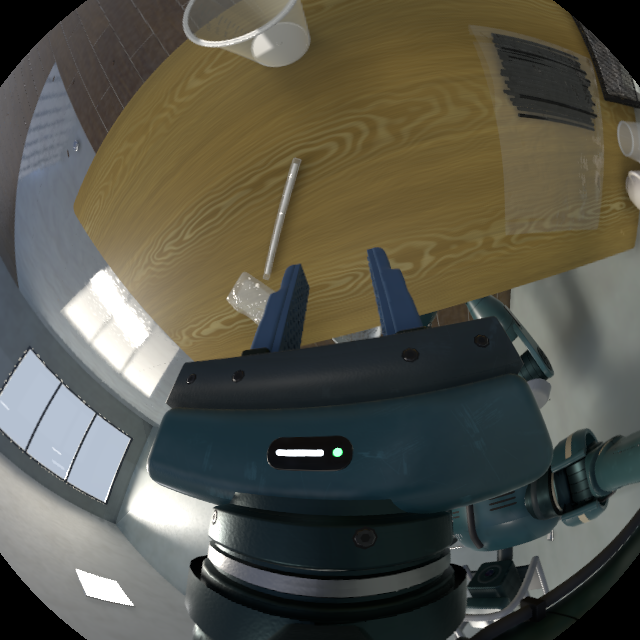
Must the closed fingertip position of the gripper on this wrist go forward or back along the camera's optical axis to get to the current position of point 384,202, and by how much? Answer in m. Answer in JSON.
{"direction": "forward", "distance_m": 0.139}

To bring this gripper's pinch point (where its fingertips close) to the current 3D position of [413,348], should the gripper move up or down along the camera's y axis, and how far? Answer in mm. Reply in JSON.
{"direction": "down", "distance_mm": 40}

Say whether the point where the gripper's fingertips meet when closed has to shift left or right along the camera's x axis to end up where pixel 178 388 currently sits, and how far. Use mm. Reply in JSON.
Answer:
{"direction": "left", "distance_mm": 61}

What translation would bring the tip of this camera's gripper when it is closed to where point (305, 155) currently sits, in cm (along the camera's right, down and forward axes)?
(-2.9, -18.1, 10.9)

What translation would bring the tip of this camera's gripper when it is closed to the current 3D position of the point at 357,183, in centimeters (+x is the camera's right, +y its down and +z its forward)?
(3.9, -14.7, 12.7)

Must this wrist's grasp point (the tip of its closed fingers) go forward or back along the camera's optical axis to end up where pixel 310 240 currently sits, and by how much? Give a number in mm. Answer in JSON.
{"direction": "forward", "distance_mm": 193}

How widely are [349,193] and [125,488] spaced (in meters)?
6.986

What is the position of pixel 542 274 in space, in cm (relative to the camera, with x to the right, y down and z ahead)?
(40.8, -8.3, 29.6)

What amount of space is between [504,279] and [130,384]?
4542 millimetres

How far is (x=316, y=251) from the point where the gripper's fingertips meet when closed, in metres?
0.217

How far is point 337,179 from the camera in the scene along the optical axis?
27.6cm

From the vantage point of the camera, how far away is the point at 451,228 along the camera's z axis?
0.292 metres

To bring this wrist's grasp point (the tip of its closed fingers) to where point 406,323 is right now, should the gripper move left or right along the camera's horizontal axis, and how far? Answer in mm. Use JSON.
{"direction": "right", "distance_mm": 21}

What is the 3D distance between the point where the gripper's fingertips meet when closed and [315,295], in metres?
0.261

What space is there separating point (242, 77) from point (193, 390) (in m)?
0.361

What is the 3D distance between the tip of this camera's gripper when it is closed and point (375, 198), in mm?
200

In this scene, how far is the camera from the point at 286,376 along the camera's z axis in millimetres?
64

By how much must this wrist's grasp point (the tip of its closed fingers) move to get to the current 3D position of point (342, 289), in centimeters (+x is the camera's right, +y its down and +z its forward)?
(2.7, -1.8, 24.4)

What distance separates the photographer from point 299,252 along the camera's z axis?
0.358m

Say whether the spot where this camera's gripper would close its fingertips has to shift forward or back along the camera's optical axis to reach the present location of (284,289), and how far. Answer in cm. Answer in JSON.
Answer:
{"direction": "back", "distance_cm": 2.4}
